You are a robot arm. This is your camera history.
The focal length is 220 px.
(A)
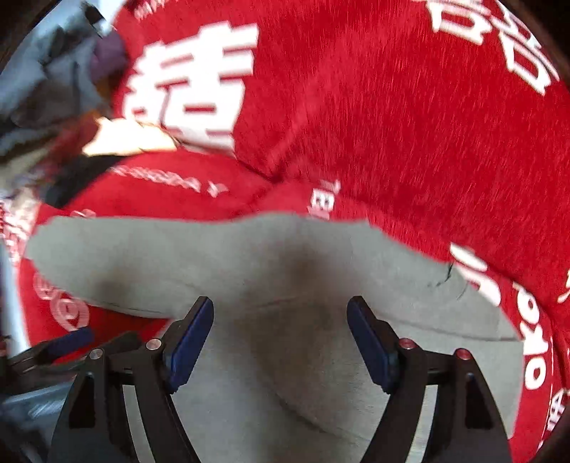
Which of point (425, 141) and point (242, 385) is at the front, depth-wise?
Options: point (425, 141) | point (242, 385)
point (242, 385)

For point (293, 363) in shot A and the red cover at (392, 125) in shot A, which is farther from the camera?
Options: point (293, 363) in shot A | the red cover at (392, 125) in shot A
the red cover at (392, 125) in shot A

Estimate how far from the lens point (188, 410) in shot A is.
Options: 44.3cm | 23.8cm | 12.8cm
12.8cm

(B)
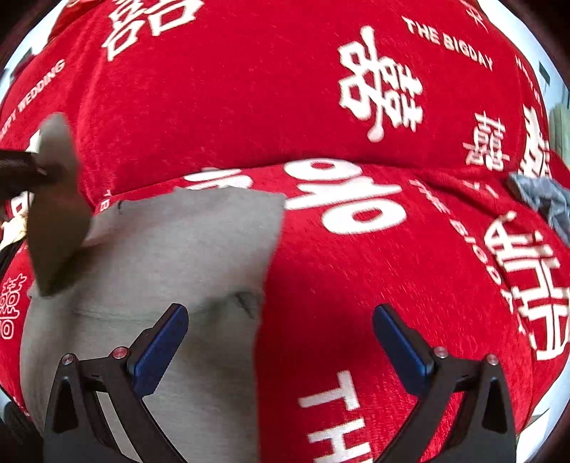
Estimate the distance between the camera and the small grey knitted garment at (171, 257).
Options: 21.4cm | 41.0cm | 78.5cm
21.4cm

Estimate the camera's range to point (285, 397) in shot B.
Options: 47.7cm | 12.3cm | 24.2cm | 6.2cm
12.3cm

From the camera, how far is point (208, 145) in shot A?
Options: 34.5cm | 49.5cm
34.5cm

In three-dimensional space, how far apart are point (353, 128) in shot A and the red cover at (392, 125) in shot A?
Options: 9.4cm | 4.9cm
4.9cm

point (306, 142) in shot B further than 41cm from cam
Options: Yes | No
No

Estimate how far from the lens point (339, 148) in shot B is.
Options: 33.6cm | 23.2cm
33.6cm

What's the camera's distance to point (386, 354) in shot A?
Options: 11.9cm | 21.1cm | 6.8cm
6.8cm

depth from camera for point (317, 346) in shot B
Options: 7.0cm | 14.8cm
14.8cm

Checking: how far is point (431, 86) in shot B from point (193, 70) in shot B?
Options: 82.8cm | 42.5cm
42.5cm

